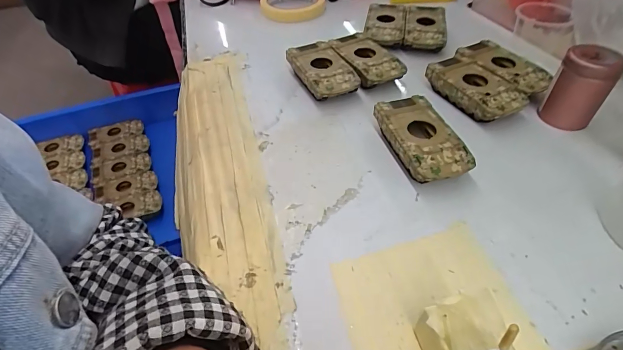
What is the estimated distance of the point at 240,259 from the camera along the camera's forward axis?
0.247 metres

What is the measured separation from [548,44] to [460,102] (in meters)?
0.193

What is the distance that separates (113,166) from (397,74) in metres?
0.523

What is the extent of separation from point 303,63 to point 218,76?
0.108 metres

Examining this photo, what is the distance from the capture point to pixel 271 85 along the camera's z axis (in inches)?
15.77

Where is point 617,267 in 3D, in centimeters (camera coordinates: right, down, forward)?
(20.5, 6.2, 23.5)

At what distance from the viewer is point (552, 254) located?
24.6 cm

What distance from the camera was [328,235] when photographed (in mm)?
261

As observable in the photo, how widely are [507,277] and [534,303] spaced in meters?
0.020

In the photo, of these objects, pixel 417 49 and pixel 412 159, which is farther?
pixel 417 49

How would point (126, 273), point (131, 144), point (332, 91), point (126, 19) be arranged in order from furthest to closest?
point (126, 19)
point (131, 144)
point (332, 91)
point (126, 273)

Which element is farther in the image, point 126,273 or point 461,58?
point 461,58

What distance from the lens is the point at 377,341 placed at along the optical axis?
20.7 cm

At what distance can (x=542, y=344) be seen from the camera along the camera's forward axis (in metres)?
0.202

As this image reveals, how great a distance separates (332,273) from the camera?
238 millimetres

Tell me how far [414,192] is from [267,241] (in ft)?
0.403

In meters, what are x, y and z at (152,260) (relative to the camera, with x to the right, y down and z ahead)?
(-0.088, 0.047, 0.194)

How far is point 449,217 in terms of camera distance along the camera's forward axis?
26.5cm

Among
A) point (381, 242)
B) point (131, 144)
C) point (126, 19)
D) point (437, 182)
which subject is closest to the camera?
point (381, 242)

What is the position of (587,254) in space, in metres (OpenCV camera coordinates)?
(0.193, 0.055, 0.246)

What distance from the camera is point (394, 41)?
42.8 centimetres

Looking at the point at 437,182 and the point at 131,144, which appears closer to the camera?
the point at 437,182

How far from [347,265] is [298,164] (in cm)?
10.7
